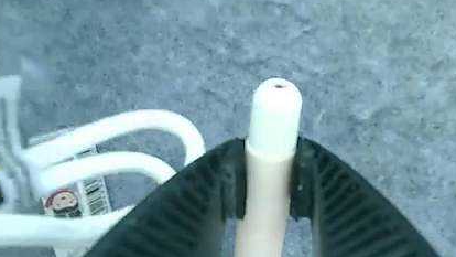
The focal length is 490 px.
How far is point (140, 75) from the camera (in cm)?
18.5
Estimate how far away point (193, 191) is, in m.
0.10
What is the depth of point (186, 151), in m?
0.18
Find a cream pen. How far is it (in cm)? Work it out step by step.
Position in the image: (271, 121)
Opposite edges: (246, 197), (288, 202)
Span in pixels = √((288 - 246)² + (202 - 197)²) = 42 px
Physical span ≈ 1.1 cm
Distance from the camera = focal length · physical span / span in pixels = 490 · 1.1 / 42 = 12.8 cm
